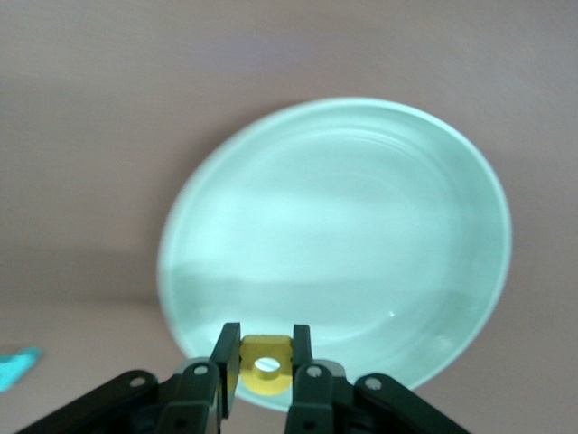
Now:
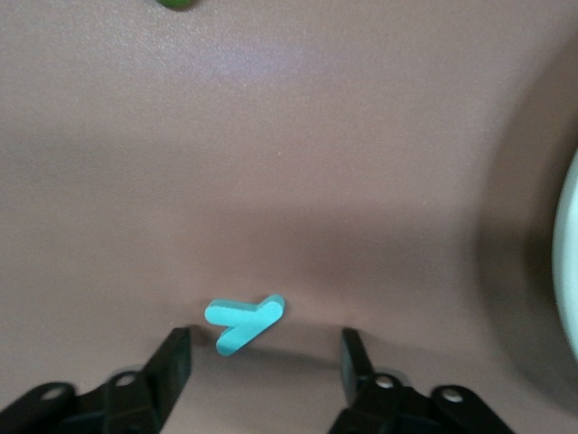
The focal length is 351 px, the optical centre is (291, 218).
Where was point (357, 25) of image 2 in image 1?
[27, 178]
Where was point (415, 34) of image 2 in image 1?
[71, 180]
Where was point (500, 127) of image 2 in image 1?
[148, 230]
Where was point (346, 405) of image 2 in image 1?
on the gripper
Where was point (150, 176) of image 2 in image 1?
out of view
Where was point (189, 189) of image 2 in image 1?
out of view
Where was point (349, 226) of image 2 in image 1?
[68, 300]
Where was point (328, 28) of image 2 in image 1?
[6, 181]
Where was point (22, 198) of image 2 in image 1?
out of view
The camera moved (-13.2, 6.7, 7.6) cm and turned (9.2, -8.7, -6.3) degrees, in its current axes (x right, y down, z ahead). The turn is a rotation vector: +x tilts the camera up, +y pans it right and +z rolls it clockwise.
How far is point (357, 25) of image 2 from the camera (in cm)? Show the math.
Same point in image 1: (27, 178)
Lens distortion: small
Without the rotation = (27, 178) rotated by (-9.2, 8.7, 6.3) degrees = (107, 213)
Disparity in x = 107 - 357 = -250 px
Pixels from centre = 107 - 291 = -184 px
Depth = (focal length * move right - pixels from centre * move ahead) / disparity = (351 * (-13.2) - (-184) * 7.6) / (-250) = (-4633.2 - (-1398.4)) / (-250) = -3234.8 / (-250) = 12.9 cm
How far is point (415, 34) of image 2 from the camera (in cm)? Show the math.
Same point in image 1: (71, 180)
Lens distortion: small
Without the rotation = (71, 180) rotated by (-9.2, 8.7, 6.3) degrees = (143, 218)
Disparity in x = 143 - 415 = -272 px
Pixels from centre = 143 - 291 = -148 px
Depth = (focal length * move right - pixels from centre * move ahead) / disparity = (351 * (-13.2) - (-148) * 7.6) / (-272) = (-4633.2 - (-1124.8)) / (-272) = -3508.4 / (-272) = 12.9 cm
